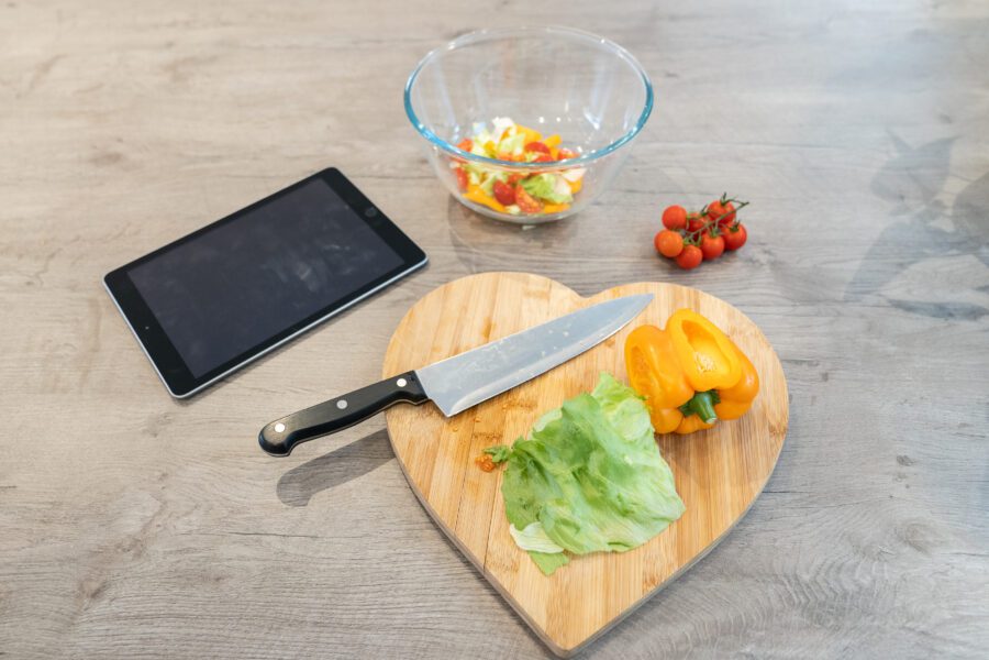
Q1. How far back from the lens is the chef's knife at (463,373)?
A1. roughly 65.0 cm

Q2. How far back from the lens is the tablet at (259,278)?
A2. roughly 73.2 cm

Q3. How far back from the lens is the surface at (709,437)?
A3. roughly 63.5 cm

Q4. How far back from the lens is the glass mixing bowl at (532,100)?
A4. roughly 85.5 cm

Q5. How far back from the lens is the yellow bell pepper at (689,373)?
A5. roughly 60.0 cm

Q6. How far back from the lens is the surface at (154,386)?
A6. roughly 68.4 cm

